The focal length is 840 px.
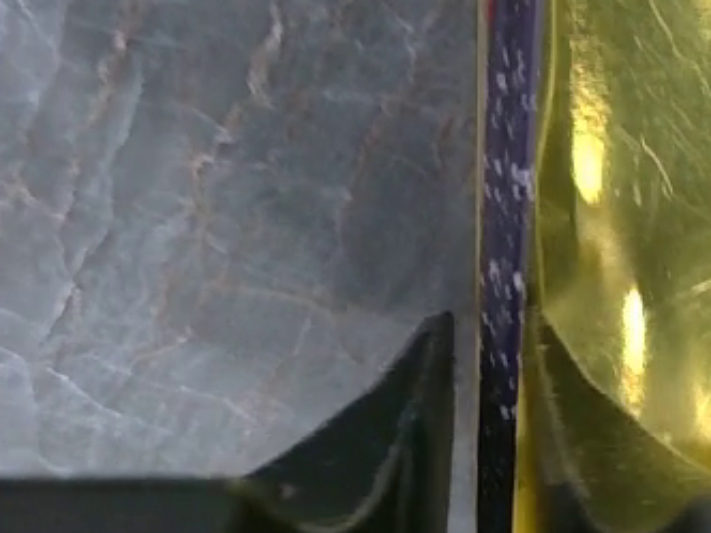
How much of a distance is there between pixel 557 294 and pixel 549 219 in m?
0.015

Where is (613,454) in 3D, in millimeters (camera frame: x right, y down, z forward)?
(26, 19, 83)

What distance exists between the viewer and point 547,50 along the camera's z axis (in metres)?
0.127

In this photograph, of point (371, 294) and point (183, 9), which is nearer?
point (183, 9)

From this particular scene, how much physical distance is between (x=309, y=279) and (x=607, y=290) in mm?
53

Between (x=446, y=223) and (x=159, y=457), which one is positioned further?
(x=159, y=457)

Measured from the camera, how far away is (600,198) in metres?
0.137

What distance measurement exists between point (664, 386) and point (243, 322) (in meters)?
0.079

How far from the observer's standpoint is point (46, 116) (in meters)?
0.144

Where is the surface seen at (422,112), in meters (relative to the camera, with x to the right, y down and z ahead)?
(0.011, -0.026, 0.139)

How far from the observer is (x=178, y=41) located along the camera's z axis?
0.450 feet

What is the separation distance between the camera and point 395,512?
0.071m

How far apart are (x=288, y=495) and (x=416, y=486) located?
0.013m

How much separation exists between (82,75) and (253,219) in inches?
1.39

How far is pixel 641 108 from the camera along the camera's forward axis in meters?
0.130

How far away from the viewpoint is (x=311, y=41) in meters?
0.135

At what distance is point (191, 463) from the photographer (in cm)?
17.5

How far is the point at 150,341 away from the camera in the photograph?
0.163m

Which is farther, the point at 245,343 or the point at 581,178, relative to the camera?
the point at 245,343

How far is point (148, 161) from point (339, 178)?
0.032 m

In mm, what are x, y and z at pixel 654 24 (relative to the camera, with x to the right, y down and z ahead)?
(46, -38, 124)
